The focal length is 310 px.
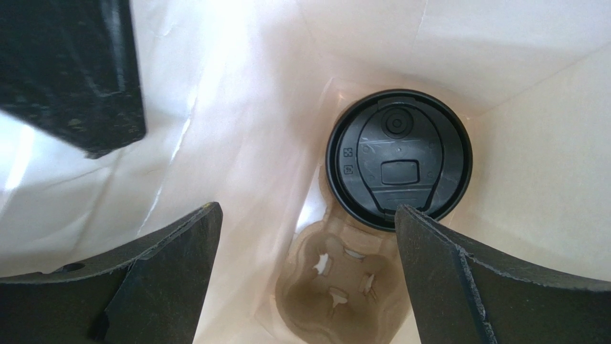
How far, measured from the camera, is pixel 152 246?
3.59 inches

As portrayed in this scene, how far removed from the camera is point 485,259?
0.274 feet

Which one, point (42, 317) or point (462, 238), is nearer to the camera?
point (42, 317)

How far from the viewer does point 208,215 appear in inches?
5.19

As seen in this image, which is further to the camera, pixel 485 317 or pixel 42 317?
pixel 485 317

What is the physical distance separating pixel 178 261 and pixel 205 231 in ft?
0.088

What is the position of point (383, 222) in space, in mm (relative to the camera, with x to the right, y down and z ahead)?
(48, 31, 202)

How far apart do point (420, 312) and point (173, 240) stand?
0.301ft

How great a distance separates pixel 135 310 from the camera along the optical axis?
0.077 m

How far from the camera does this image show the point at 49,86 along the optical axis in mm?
46

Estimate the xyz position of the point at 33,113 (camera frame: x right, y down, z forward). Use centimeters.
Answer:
(-4.3, -1.0, 4.8)

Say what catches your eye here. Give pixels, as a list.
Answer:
- grey-brown moulded pulp tray (337, 280)
- takeout coffee (398, 162)

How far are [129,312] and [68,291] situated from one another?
0.022m

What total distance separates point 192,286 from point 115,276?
0.047 meters

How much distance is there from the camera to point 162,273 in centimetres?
9.1

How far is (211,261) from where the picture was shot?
0.135m

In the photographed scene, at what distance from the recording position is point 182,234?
0.105 metres

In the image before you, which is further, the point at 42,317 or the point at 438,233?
the point at 438,233
